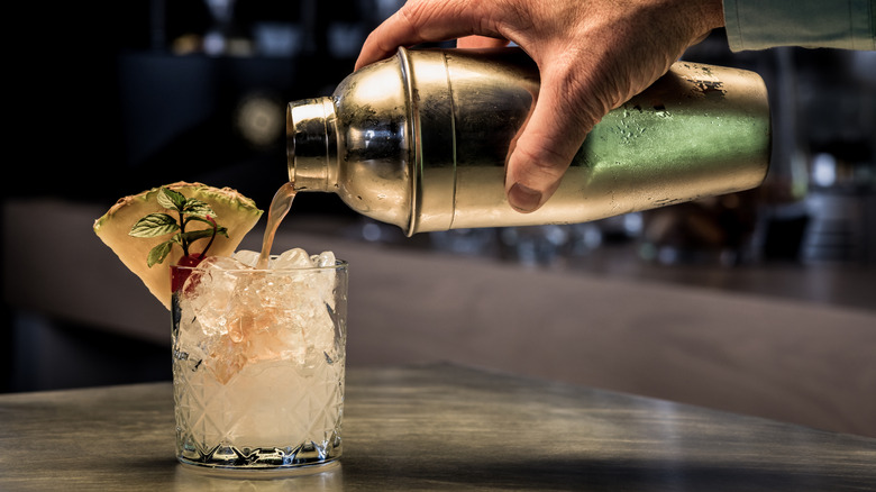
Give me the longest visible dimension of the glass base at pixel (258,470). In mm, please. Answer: 69 mm.
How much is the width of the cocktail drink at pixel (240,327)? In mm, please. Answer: 87 mm.
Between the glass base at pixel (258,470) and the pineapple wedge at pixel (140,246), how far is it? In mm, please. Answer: 127 mm.
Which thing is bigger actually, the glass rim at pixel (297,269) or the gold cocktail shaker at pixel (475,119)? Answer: The gold cocktail shaker.
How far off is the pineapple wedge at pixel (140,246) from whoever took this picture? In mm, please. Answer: 831 mm.
